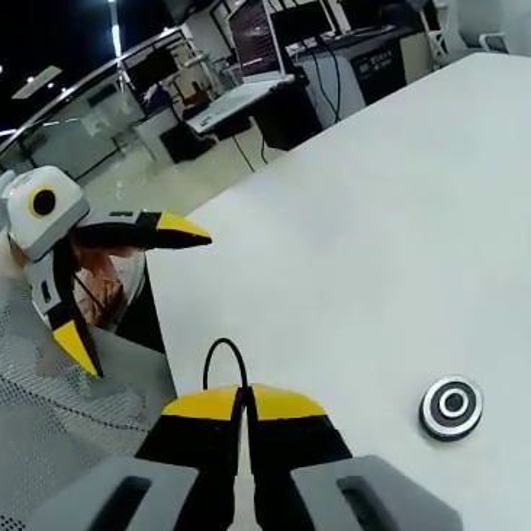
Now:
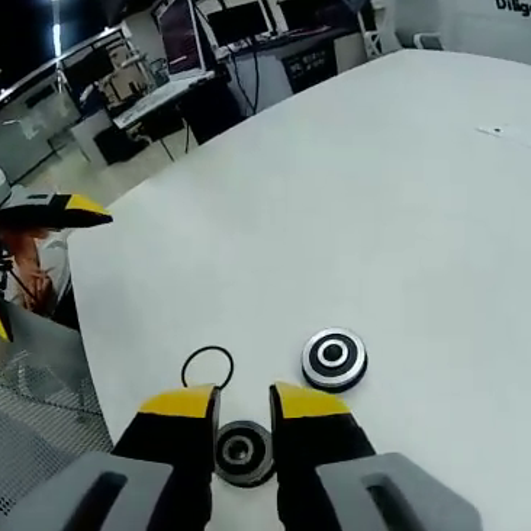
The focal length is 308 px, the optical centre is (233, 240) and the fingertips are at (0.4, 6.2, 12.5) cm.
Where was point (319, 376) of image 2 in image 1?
[439, 426]
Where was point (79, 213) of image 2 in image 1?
[171, 234]
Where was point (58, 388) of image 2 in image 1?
[144, 416]
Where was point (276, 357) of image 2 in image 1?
[384, 402]
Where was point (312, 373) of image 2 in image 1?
[432, 423]
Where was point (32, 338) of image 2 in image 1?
[115, 364]
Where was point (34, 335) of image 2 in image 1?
[117, 361]
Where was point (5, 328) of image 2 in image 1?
[92, 361]
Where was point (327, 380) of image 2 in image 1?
[445, 431]
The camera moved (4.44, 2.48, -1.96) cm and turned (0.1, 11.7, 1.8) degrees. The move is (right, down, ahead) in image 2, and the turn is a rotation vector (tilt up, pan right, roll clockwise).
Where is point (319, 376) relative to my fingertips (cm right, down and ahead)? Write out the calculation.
Same point in image 1: (439, 426)
Lens distortion: too large to triangulate
Depth by eye ≈ 17.0 cm
Right of the camera ≈ 5.3 cm
Down from the camera ≈ 8.3 cm
From the fingertips = (right, down, depth) − fingertips = (5.3, 8.3, 17.0) − (0.4, 6.2, 12.5) = (4.9, 2.1, 4.5) cm
If I closed now, would that point be between the fingertips? no
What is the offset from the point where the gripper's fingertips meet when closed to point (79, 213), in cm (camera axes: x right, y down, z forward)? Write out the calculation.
Same point in image 1: (171, 234)
Lens distortion: too large to triangulate
Depth by eye ≈ 25.6 cm
Right of the camera ≈ -14.1 cm
Down from the camera ≈ -2.5 cm
From the fingertips = (right, down, depth) − fingertips = (-14.1, -2.5, 25.6) − (0.4, 6.2, 12.5) = (-14.5, -8.7, 13.1) cm
If I closed now, would that point be between the fingertips? no
